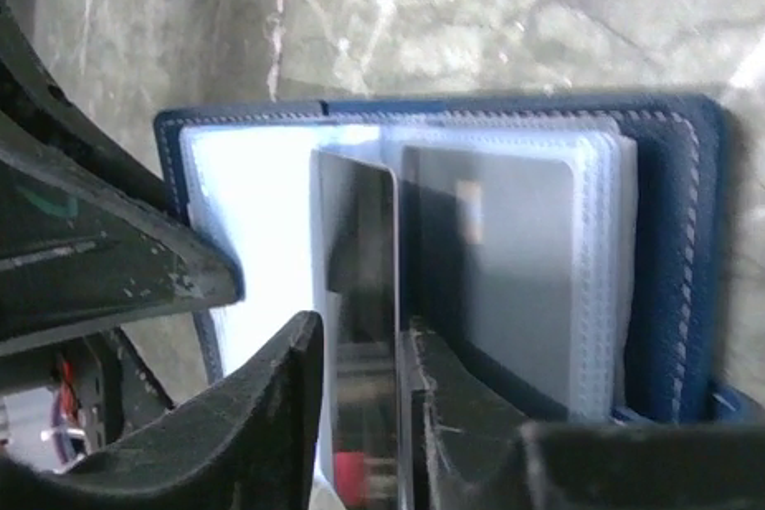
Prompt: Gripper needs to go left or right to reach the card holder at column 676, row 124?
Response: right

